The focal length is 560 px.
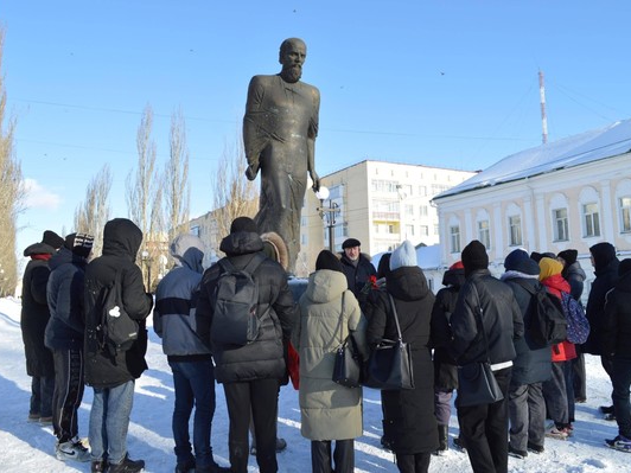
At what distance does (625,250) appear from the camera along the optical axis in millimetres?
21571

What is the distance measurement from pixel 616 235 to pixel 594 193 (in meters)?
1.87

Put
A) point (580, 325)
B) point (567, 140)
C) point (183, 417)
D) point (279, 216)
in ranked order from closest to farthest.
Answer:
point (183, 417) → point (580, 325) → point (279, 216) → point (567, 140)

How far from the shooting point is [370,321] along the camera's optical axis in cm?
347

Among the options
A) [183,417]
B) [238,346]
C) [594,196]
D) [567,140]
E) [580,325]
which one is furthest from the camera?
[567,140]

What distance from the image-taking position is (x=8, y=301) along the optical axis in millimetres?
29640

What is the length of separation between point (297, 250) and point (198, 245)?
3.17m

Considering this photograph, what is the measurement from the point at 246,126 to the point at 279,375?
432 centimetres

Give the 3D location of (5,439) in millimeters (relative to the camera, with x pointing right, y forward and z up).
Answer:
(-2652, 4852, -1735)

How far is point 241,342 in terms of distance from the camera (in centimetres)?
325

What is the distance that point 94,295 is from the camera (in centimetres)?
384

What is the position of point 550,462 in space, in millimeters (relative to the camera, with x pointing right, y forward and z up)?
(1752, 4143, -1685)

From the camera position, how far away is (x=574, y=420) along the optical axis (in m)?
5.41

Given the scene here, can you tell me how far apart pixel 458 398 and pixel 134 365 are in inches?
87.2

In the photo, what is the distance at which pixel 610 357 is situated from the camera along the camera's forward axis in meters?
4.62

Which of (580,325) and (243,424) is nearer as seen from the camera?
(243,424)

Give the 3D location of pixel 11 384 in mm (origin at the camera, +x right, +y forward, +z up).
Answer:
(-4017, 7492, -1958)

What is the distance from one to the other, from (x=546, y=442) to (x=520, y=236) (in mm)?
22676

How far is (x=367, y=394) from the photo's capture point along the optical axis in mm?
6537

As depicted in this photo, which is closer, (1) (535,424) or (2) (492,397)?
(2) (492,397)

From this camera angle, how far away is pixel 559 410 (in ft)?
15.9

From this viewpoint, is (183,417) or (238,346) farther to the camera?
(183,417)

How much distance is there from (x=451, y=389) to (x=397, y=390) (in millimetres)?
793
